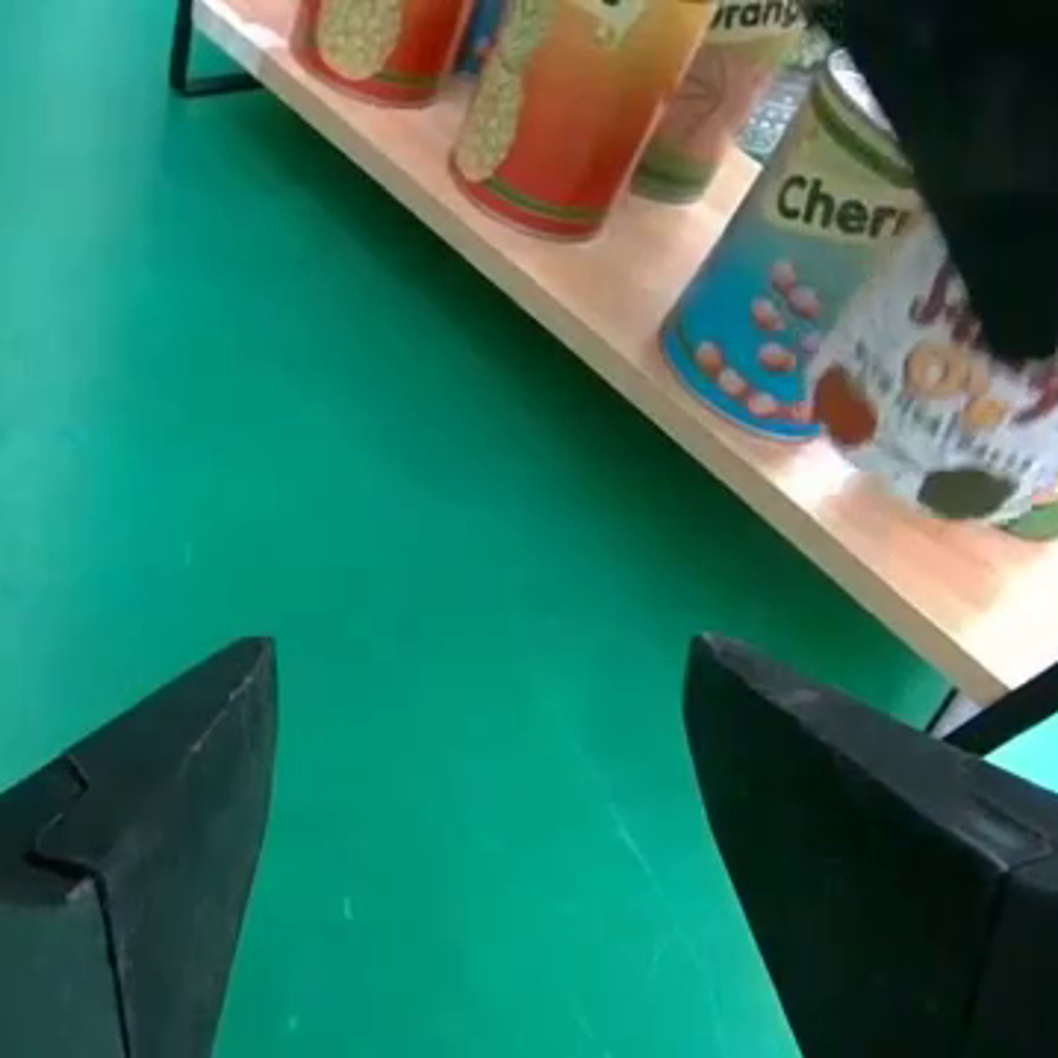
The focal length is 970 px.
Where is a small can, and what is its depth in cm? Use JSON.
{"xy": [375, 45], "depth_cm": 35.9}
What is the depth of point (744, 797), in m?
0.092
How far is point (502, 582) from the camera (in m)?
0.299
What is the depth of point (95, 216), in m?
0.349
